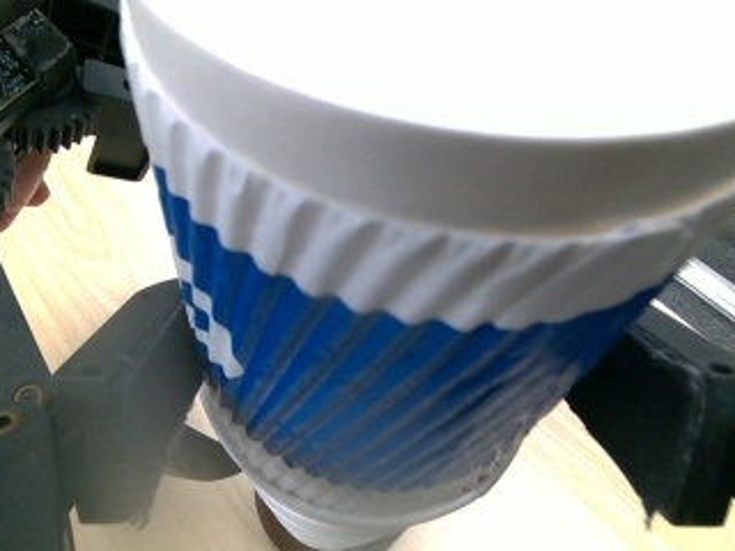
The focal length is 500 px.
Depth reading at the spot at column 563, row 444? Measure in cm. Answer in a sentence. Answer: It's about 38.1 cm away.
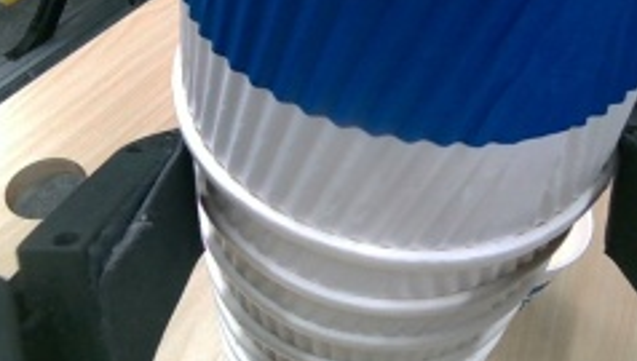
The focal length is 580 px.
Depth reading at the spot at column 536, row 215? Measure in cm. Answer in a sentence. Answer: It's about 7.3 cm away.
